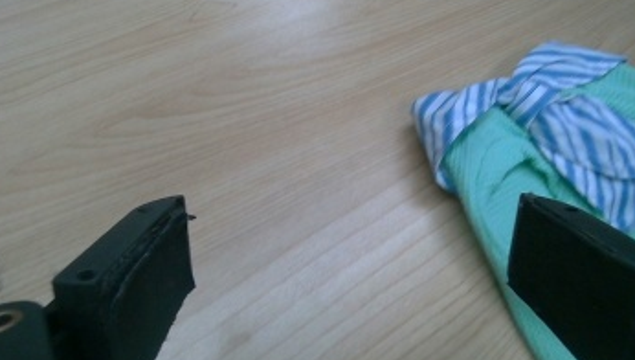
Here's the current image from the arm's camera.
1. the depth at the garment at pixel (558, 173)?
199 mm
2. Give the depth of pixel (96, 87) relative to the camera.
211 mm
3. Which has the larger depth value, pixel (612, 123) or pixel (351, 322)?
pixel (612, 123)
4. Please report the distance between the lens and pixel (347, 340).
163 mm
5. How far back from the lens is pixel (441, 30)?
260 mm
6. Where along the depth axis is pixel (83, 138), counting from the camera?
195 mm
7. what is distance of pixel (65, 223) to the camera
174 mm
